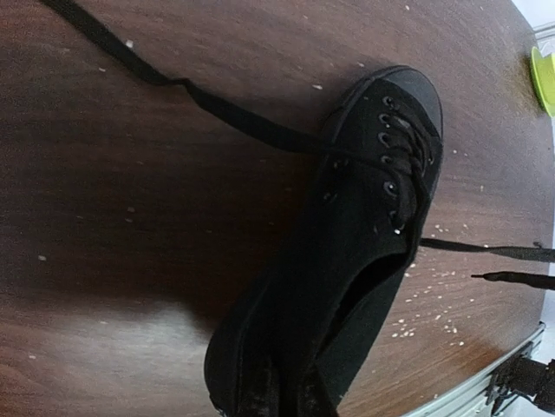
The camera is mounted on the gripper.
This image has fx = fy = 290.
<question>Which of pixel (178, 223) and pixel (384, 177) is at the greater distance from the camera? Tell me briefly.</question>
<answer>Pixel (178, 223), I'd say.</answer>
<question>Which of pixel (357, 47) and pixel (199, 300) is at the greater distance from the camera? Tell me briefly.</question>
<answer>Pixel (357, 47), I'd say.</answer>
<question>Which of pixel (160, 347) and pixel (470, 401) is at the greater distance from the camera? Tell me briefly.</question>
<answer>Pixel (470, 401), I'd say.</answer>
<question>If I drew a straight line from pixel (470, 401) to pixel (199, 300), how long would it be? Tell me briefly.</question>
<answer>roughly 42 cm</answer>
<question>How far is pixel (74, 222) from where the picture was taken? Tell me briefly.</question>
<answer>The camera is 12 cm from pixel (74, 222).</answer>
